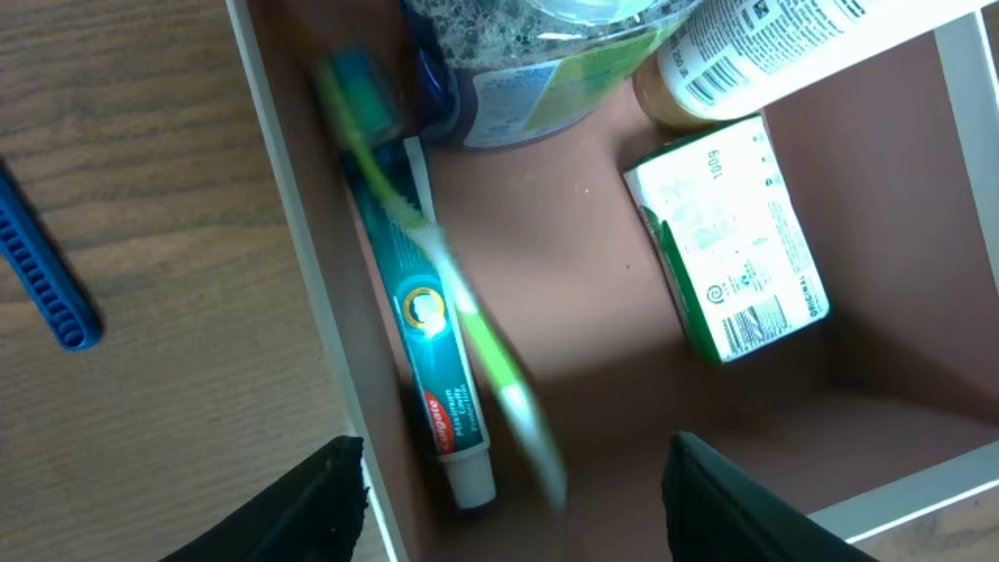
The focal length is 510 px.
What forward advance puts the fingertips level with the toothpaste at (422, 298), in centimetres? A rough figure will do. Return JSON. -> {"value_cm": 10}
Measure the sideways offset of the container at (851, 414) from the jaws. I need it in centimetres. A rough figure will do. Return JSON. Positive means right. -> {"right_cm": 14}
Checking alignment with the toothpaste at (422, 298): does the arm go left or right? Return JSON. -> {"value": "left"}
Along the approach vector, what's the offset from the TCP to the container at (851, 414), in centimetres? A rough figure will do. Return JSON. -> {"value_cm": 9}
